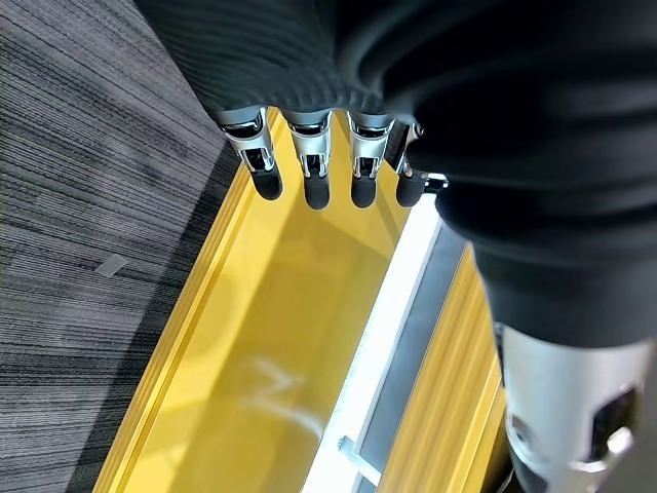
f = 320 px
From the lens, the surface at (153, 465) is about 15.6 inches away.
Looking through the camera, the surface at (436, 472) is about 7.1 inches away.
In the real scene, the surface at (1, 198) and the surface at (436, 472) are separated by 21.1 inches, point to point.
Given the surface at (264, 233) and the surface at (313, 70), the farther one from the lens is the surface at (264, 233).
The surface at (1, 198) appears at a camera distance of 15.0 inches.
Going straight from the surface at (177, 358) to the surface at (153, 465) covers 5.3 inches.
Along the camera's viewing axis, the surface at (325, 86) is 3.1 inches out.
